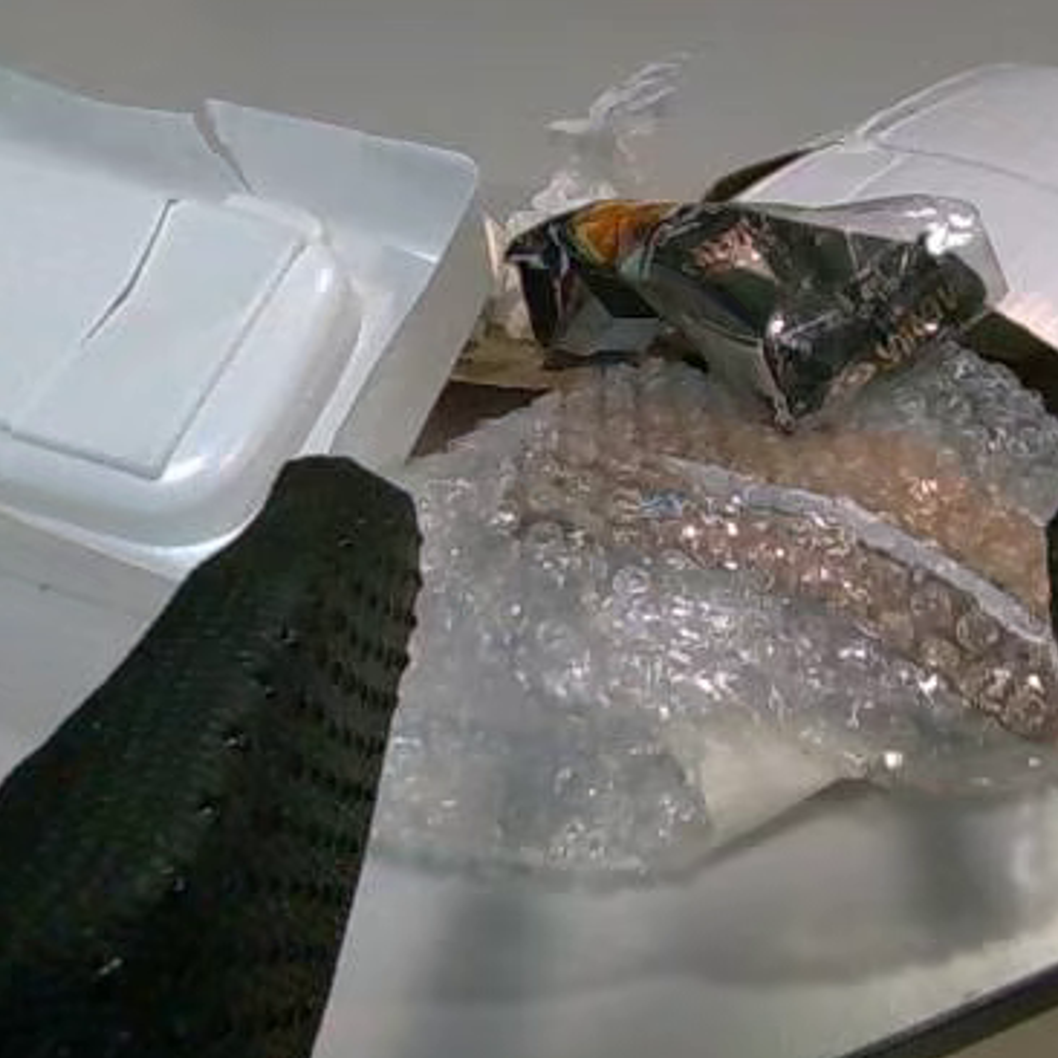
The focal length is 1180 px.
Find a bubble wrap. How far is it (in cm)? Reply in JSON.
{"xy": [700, 617], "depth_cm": 16.4}
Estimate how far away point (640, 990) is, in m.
0.160
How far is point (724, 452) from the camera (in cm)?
18.1
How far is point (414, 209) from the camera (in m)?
0.231
